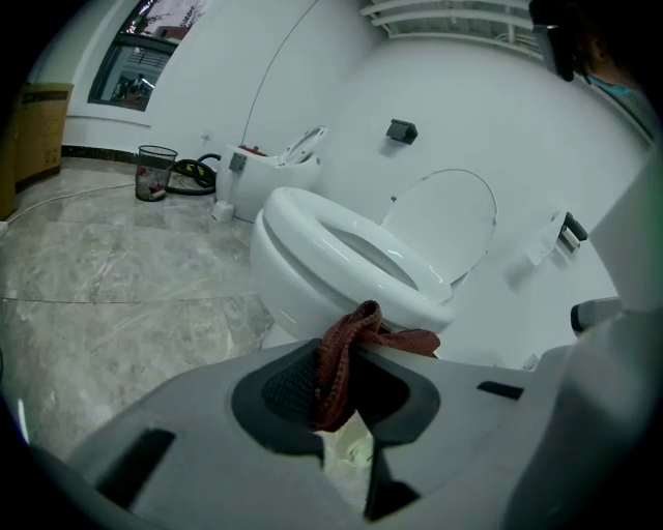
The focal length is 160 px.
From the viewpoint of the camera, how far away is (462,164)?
2.109ft

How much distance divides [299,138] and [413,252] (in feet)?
4.053

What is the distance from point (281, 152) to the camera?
4.617ft

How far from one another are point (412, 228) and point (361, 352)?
0.537m

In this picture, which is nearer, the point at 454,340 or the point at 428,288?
the point at 428,288

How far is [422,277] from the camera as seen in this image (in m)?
0.366

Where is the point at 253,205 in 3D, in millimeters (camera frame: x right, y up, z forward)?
(-497, 370, 909)

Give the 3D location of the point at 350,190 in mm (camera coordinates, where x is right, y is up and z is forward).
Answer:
(152, 550, 1121)

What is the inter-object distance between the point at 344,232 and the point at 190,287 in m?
0.534

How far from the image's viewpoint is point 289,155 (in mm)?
1031

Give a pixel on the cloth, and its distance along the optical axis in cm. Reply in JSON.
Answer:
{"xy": [335, 361], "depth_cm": 9.4}

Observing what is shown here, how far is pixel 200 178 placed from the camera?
3.308ft

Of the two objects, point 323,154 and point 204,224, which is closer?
point 204,224

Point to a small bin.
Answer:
(154, 171)

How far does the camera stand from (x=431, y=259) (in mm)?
460

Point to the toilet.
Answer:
(300, 268)

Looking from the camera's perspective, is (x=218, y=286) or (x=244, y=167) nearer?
(x=218, y=286)

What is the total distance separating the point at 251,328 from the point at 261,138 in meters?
1.678

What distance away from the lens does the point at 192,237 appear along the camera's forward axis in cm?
58.4

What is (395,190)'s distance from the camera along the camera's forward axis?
2.992 feet
